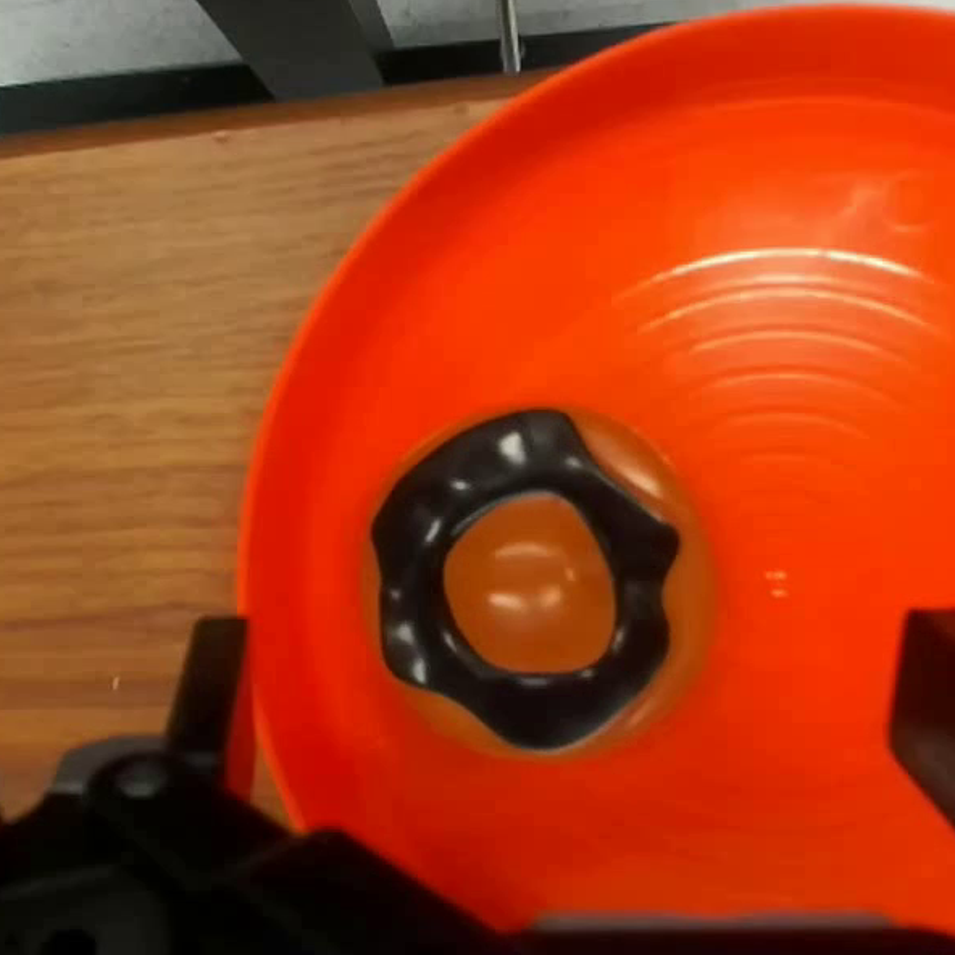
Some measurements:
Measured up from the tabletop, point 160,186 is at 0.0 centimeters.
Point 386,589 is 1.9 centimeters above the tabletop.
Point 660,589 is 1.7 centimeters above the tabletop.
